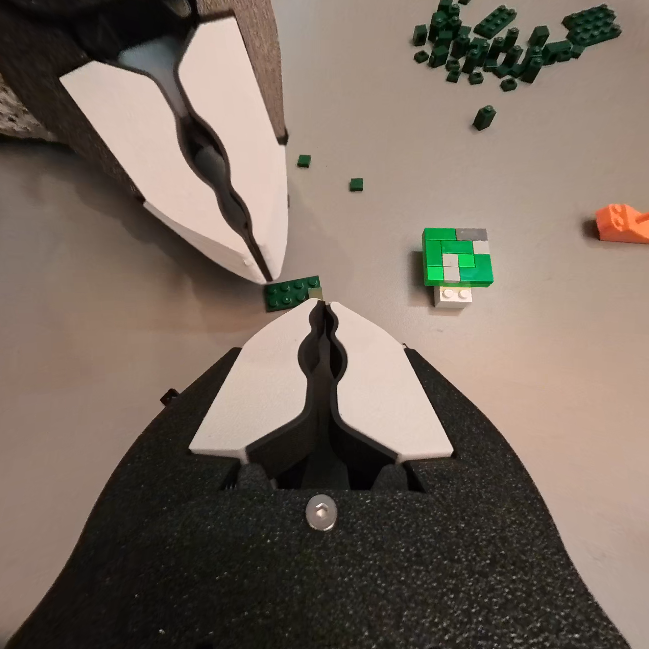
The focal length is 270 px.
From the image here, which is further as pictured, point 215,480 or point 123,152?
point 123,152

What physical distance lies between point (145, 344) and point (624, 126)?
0.330m

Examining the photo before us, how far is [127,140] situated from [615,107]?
29.0cm

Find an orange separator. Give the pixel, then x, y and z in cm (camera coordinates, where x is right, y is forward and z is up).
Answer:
(625, 224), at (16.1, 14.6, 5.3)

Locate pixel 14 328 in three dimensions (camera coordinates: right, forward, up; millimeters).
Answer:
(-189, 166, -2)

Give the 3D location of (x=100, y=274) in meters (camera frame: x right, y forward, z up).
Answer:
(-0.142, 0.173, 0.032)

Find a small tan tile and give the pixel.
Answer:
(315, 293)

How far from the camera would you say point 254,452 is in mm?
63

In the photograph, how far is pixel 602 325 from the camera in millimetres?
142

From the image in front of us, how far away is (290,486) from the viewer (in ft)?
0.427

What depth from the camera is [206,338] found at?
6.13 inches

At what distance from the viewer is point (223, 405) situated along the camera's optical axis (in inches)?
2.90

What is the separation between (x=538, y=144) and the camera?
0.586 feet

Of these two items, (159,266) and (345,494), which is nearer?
(345,494)

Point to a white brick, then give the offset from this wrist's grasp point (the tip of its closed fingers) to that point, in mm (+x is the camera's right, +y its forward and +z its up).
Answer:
(453,296), offset (67, -2, 5)

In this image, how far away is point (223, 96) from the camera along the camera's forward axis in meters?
0.101

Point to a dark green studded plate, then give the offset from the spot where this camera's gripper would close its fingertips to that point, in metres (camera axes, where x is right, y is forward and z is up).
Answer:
(289, 293), offset (-0.020, 0.014, 0.008)

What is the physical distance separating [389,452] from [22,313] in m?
0.231

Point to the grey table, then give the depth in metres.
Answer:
(491, 386), 0.137 metres

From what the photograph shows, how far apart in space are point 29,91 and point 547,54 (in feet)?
0.977

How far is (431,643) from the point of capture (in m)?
0.037
